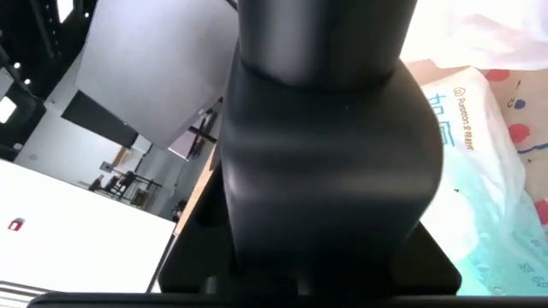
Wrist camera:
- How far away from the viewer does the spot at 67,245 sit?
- about 101.4 inches
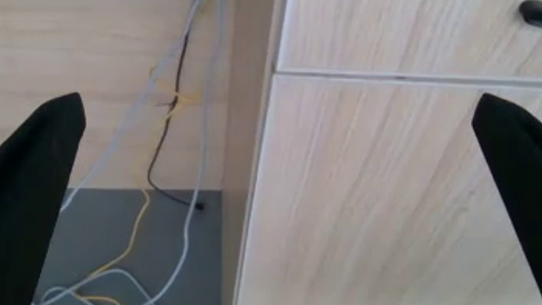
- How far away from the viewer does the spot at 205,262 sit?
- about 44.5 inches
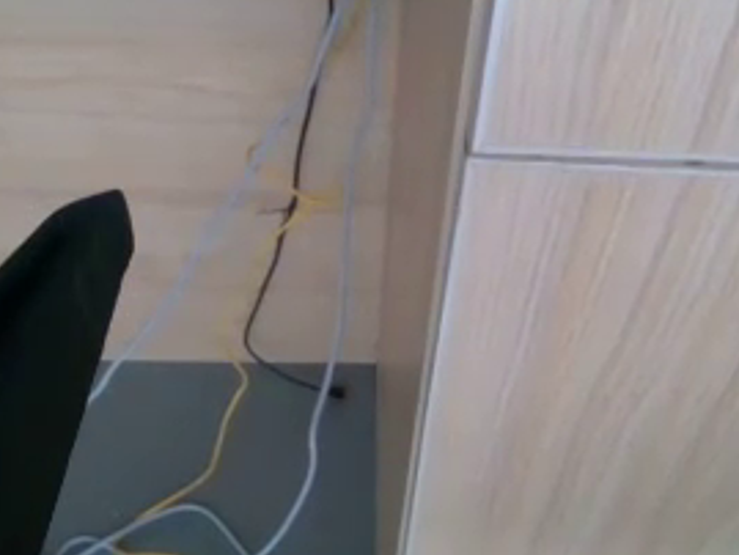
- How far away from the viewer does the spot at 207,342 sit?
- about 48.2 inches
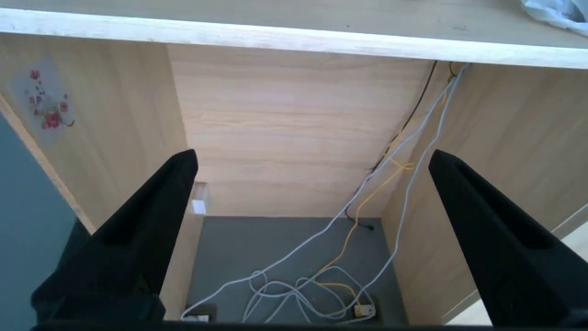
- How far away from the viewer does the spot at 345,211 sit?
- about 47.5 inches
